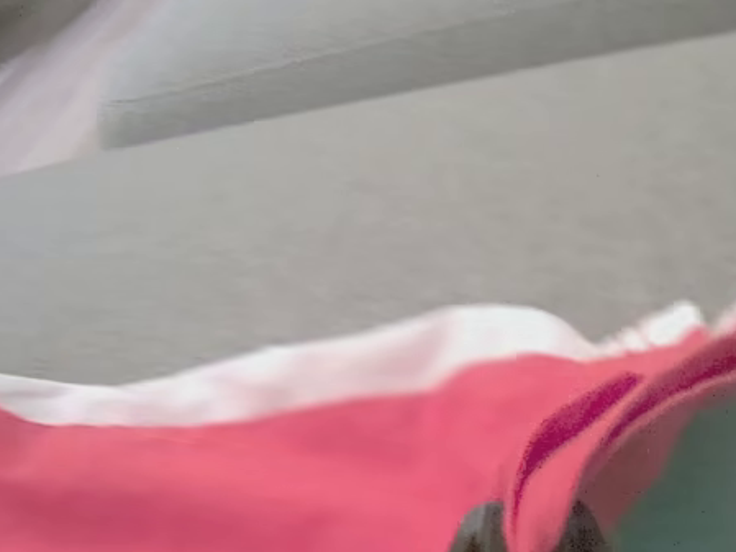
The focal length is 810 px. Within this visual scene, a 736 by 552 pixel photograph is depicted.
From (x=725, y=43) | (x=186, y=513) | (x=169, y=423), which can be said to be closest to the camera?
(x=186, y=513)

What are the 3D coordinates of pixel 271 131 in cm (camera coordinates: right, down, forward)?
(-4.0, -6.1, 39.1)

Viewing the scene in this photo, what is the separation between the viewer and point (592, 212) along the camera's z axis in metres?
0.246

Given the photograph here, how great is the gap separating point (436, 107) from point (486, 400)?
20.6 centimetres

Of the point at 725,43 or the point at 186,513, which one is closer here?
the point at 186,513

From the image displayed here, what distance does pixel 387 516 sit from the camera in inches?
6.28

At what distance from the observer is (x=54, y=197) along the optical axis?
16.36 inches

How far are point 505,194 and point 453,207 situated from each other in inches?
0.69

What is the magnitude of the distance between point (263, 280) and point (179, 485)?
0.350ft

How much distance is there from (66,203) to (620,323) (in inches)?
11.15

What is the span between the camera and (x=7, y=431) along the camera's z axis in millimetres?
215

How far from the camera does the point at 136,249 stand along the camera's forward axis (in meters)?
0.331

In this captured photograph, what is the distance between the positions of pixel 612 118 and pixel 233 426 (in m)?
0.177

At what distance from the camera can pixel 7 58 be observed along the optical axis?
2.259 metres

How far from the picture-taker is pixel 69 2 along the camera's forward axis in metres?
2.482

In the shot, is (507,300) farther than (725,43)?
No

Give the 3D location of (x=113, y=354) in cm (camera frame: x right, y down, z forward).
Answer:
(-7.9, 2.6, 27.3)

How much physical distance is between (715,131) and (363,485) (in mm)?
172

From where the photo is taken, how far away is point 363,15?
0.576 meters

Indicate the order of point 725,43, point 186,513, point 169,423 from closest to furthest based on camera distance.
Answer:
point 186,513 → point 169,423 → point 725,43

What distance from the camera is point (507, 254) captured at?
0.241 metres

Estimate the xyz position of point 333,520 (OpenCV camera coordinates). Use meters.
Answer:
(-0.008, 0.049, 0.163)
